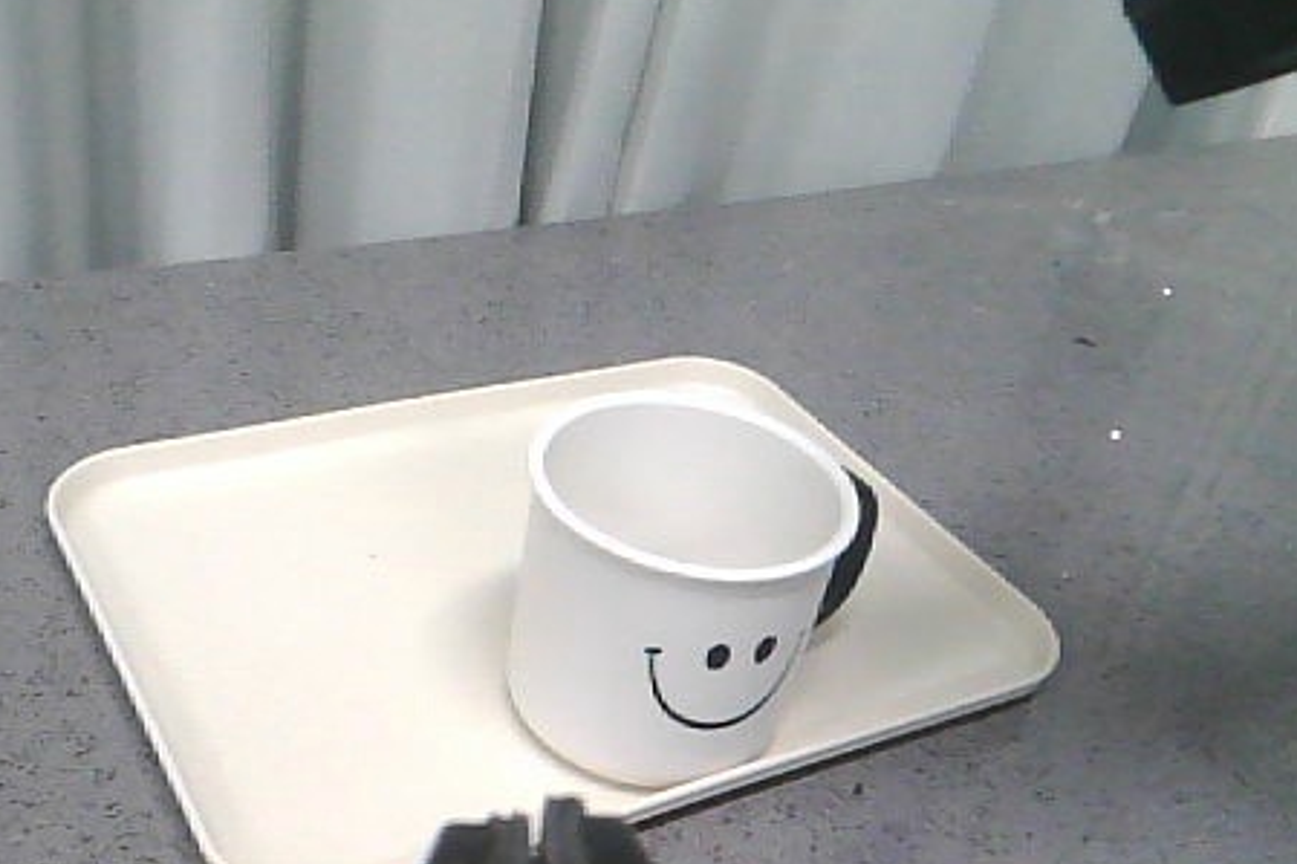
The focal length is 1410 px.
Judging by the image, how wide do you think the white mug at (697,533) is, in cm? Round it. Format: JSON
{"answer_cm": 9}

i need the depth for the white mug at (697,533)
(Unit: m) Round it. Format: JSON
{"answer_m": 0.45}

